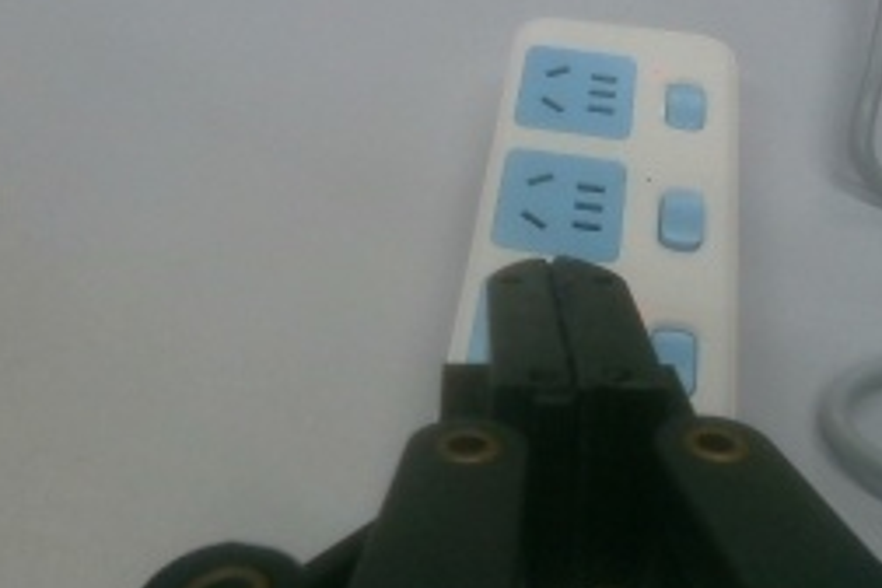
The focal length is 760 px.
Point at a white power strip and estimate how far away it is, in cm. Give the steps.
Pixel: (610, 187)
Endpoints: (488, 180), (735, 231)
Span in pixels = √((735 - 488)² + (231 - 180)²) = 252 px
Physical span ≈ 6.9 cm
Distance = focal length × physical span / span in pixels = 760 × 6.9 / 252 = 20.8 cm
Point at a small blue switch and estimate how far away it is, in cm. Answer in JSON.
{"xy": [687, 106], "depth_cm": 22.6}
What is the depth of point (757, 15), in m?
0.286
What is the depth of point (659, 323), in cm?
19.1
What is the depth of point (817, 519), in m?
0.063
